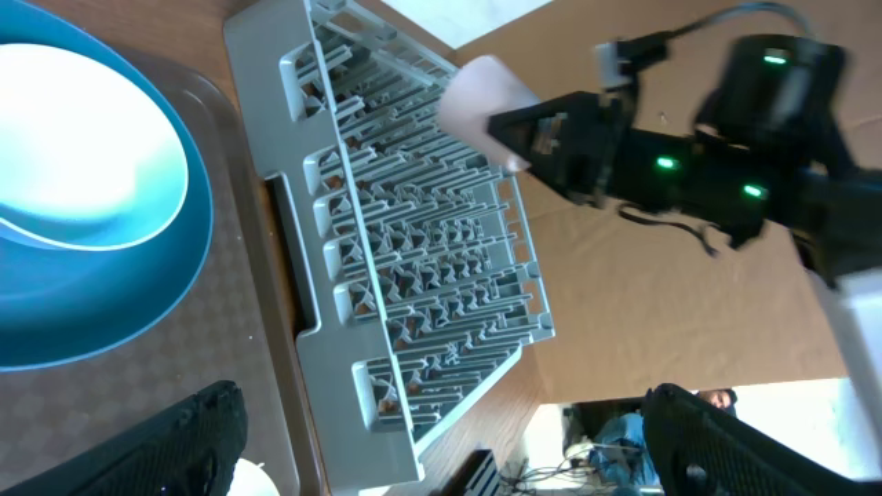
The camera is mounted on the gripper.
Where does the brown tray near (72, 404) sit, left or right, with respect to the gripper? left
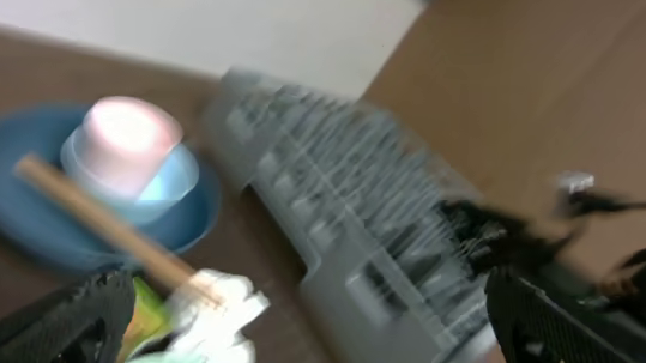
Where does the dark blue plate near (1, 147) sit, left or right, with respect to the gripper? left
